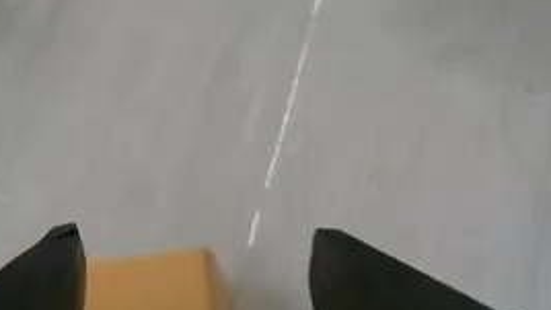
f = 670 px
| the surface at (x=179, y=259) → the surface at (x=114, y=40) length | 7.8 centimeters. |
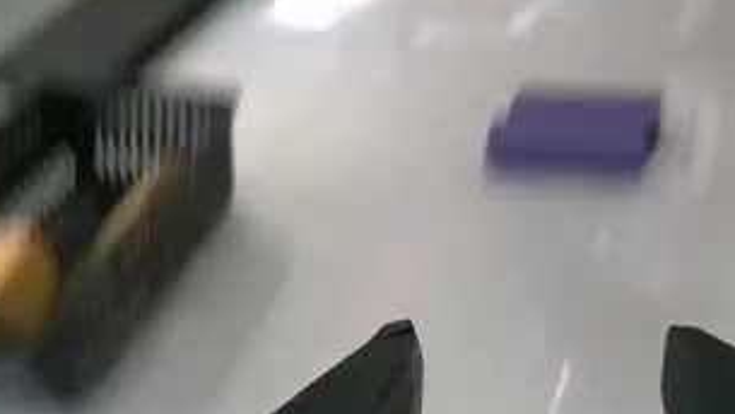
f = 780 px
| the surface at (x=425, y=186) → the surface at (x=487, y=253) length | 5.7 centimeters. |
